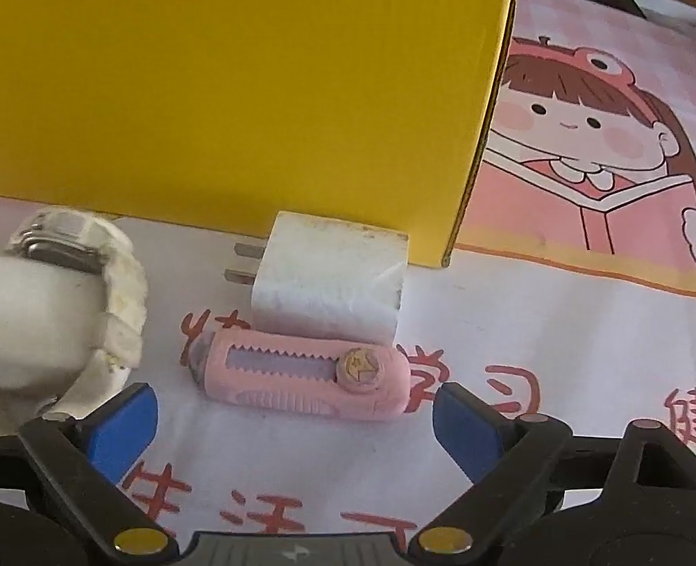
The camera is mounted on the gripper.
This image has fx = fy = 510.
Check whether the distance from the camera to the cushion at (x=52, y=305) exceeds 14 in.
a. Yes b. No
b
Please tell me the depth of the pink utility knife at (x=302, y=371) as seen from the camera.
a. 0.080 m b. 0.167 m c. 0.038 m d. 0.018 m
b
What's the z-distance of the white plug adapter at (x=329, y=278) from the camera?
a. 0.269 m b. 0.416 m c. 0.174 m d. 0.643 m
c
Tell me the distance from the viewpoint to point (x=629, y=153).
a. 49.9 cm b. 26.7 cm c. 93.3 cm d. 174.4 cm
b
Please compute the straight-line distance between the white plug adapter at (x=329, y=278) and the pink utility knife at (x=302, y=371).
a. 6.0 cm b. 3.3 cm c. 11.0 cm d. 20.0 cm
b
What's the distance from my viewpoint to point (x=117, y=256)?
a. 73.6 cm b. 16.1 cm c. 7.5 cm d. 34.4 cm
b
